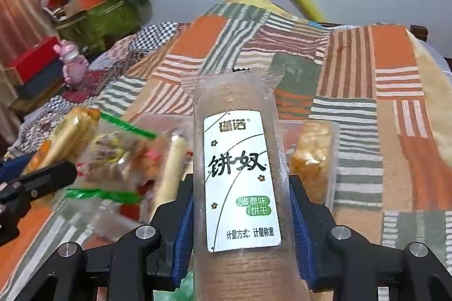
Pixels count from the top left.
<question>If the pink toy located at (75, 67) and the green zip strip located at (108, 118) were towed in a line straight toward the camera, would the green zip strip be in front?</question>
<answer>Yes</answer>
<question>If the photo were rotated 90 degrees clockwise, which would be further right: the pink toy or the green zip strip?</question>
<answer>The pink toy</answer>
